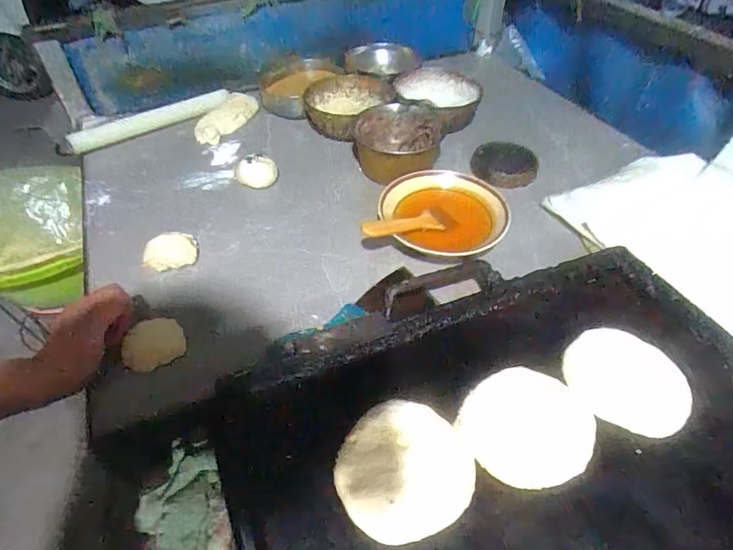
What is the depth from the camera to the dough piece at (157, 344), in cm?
47.7
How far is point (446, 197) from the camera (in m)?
0.569
